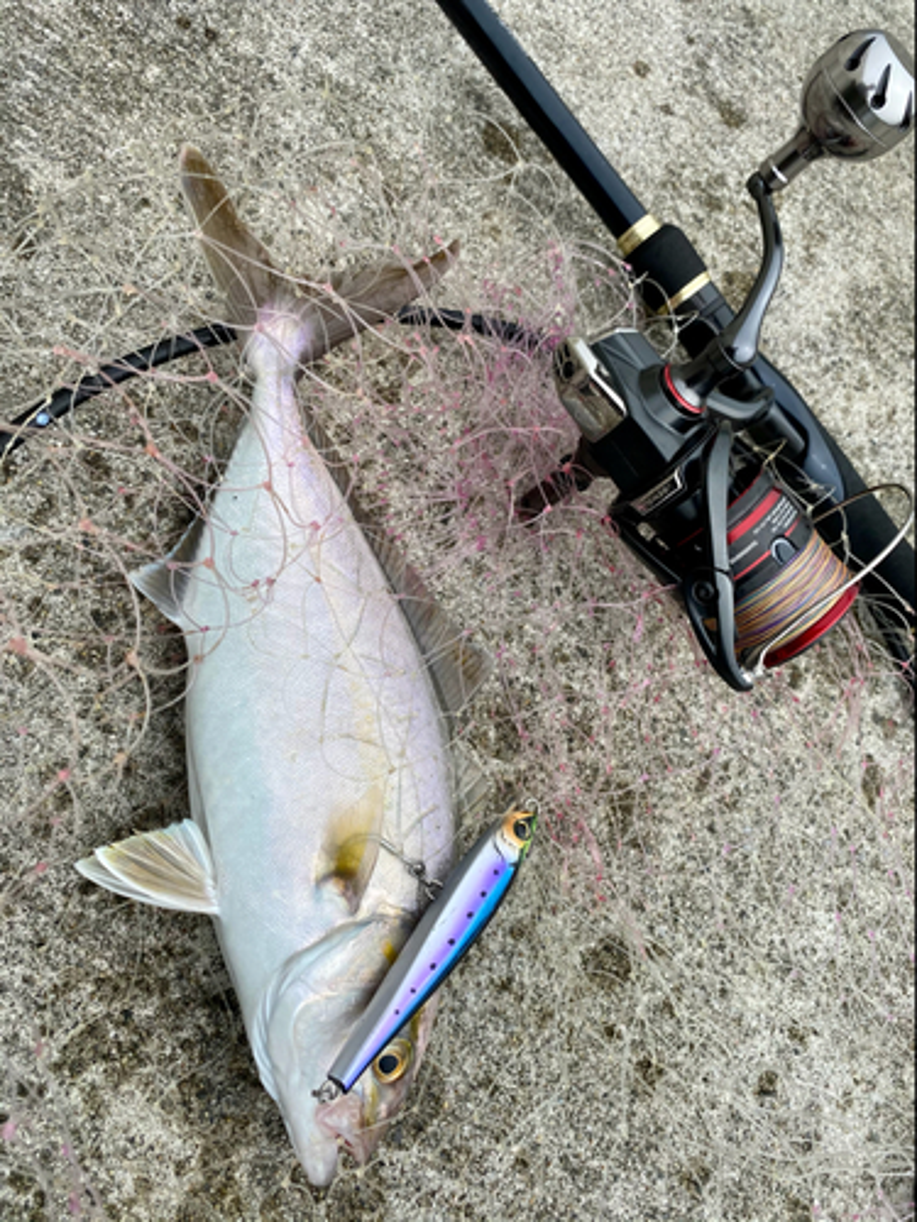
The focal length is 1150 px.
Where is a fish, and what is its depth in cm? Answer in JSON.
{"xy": [304, 705], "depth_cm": 39.6}
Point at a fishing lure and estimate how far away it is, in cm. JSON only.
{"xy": [434, 951], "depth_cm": 37.6}
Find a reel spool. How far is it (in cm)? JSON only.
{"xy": [776, 575], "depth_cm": 41.9}
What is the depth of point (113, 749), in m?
0.412
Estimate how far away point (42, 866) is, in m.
0.396
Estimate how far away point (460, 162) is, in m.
0.502
